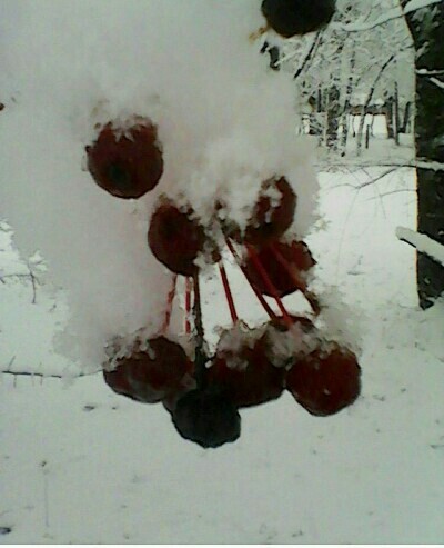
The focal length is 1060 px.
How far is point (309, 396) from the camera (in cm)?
17.9
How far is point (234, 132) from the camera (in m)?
0.16
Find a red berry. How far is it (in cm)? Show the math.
Pixel: (150, 370)
Edge pixels: (111, 387), (185, 355)
Size in the image = sqrt((185 - 111)**2 + (387 - 355)**2) = 81 px
True size ~ 1.3 cm
Distance from the camera = focal length * true size / size in the image = 1060 * 1.3 / 81 = 17.0 cm
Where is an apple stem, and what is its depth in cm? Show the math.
Pixel: (251, 284)
Edge pixels: (226, 238), (274, 319)
Size in the image = sqrt((274 - 226)**2 + (319 - 238)**2) = 94 px
True size ~ 1.6 cm
Distance from the camera = focal length * true size / size in the image = 1060 * 1.6 / 94 = 18.0 cm
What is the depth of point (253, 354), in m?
0.18
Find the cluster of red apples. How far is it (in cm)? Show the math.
Pixel: (239, 346)
Edge pixels: (130, 126), (316, 415)
Size in the image = sqrt((316 - 130)**2 + (415 - 126)**2) = 344 px
True size ~ 5.7 cm
Distance from the camera = focal length * true size / size in the image = 1060 * 5.7 / 344 = 17.6 cm
